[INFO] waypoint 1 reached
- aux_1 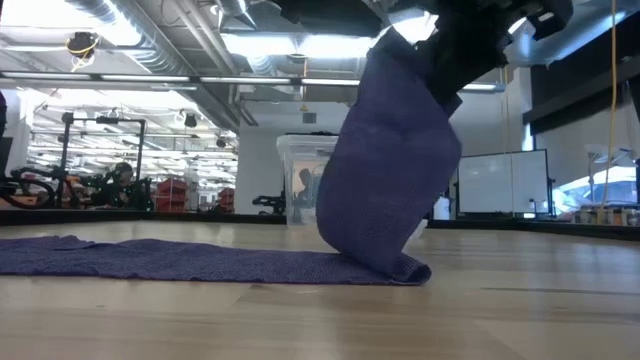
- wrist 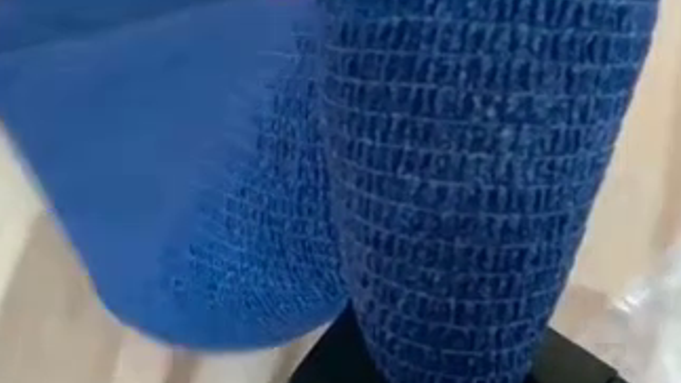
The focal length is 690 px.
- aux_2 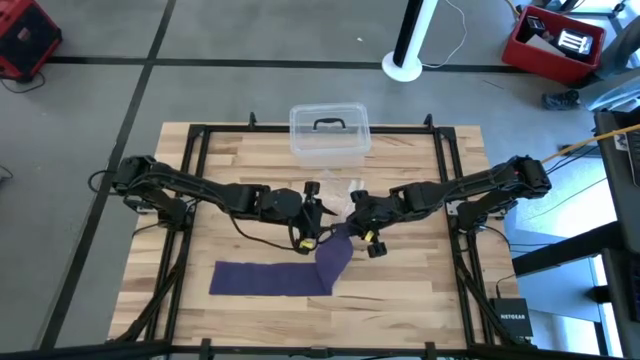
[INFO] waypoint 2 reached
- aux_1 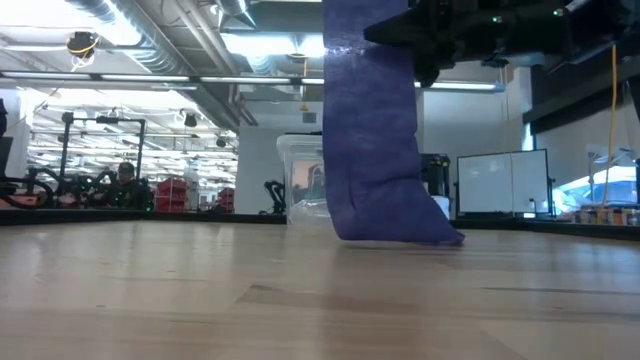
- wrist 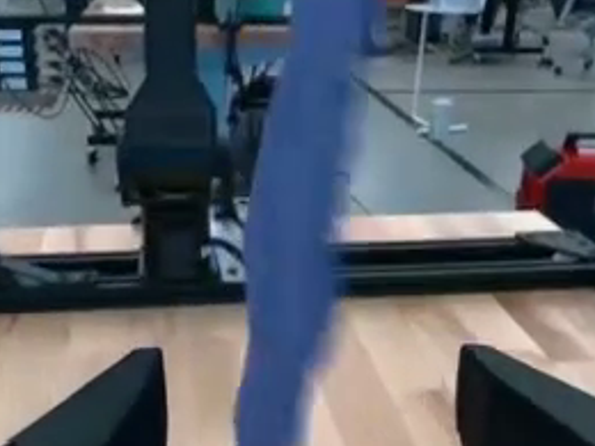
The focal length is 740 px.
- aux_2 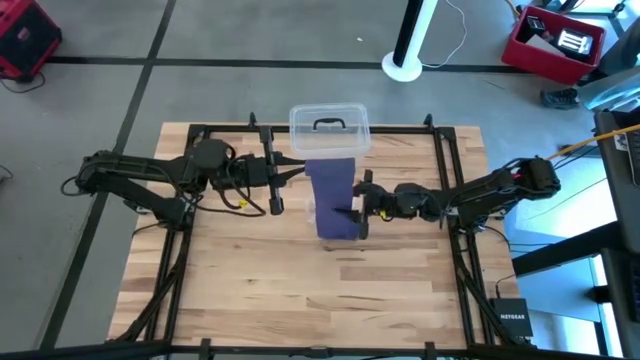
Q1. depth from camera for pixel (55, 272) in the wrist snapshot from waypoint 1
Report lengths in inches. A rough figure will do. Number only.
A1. 9

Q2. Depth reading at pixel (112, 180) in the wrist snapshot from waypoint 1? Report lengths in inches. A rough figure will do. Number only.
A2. 9

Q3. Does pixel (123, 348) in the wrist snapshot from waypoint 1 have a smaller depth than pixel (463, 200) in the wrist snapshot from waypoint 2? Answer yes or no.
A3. Yes.

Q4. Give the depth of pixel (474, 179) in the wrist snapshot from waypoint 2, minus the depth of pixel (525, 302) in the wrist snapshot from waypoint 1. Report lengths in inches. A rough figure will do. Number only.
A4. 126

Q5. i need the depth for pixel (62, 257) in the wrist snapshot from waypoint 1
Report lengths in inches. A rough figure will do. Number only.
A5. 9

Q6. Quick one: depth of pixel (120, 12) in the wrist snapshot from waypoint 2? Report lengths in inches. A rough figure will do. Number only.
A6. 82

